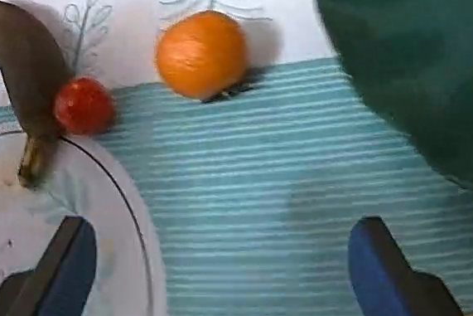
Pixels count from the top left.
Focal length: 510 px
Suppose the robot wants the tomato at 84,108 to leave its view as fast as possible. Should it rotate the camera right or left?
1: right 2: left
1
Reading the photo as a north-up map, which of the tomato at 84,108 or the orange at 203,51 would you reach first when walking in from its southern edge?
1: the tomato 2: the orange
1
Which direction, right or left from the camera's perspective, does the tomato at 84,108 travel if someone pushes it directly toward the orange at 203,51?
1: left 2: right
2
